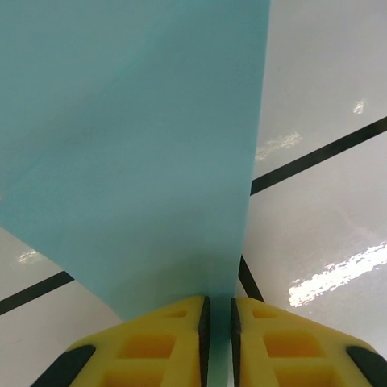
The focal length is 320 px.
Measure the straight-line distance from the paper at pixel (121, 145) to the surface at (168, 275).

1.6 in

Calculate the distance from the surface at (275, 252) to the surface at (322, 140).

1.5 in

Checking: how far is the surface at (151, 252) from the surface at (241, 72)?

2.3 in

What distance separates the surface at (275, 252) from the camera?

3.8 in

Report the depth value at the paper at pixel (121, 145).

3.7 in

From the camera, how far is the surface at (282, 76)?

3.7 in

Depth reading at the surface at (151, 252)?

3.8 in

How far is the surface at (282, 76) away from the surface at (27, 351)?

4.5 in

